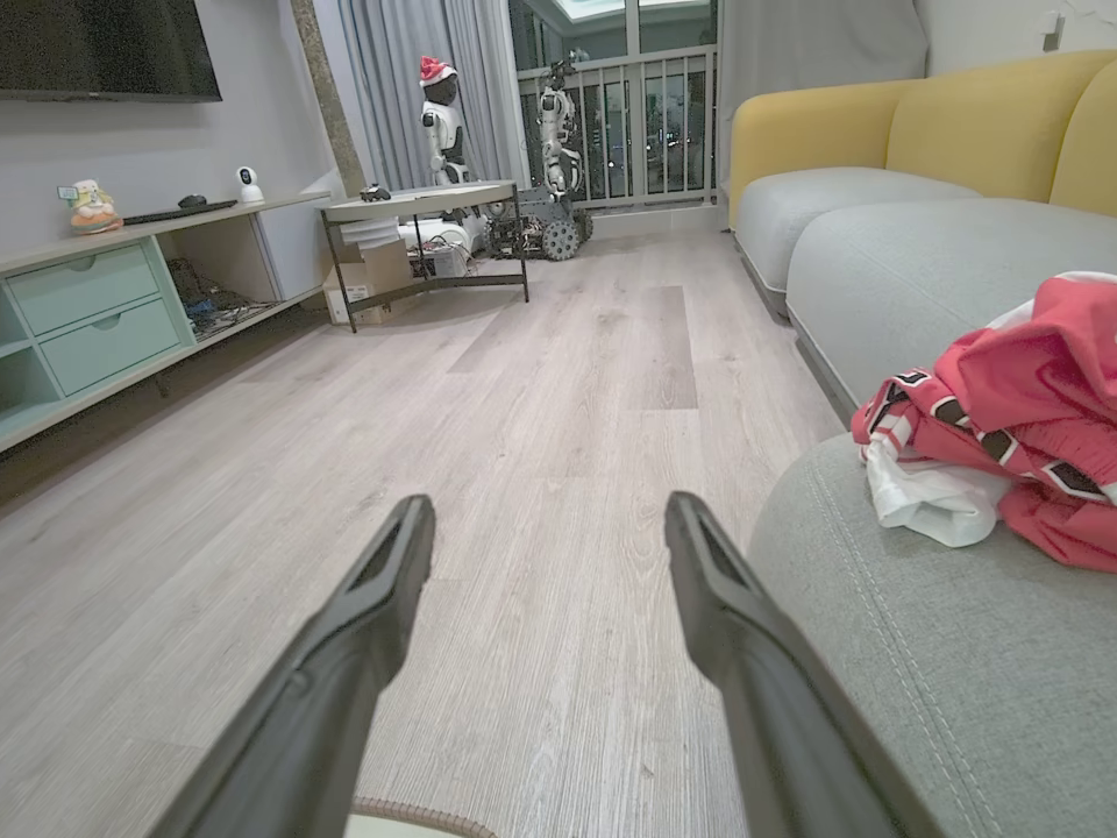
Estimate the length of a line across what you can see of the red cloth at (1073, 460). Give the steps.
Real size ≈ 15.4 cm
Edge pixels: (1065, 564), (1089, 274)
Size in the image = √((1089 − 1065)² + (564 − 274)²) = 291 px
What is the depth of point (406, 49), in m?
3.369
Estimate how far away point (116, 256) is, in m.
1.513
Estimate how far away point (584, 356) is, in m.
1.789
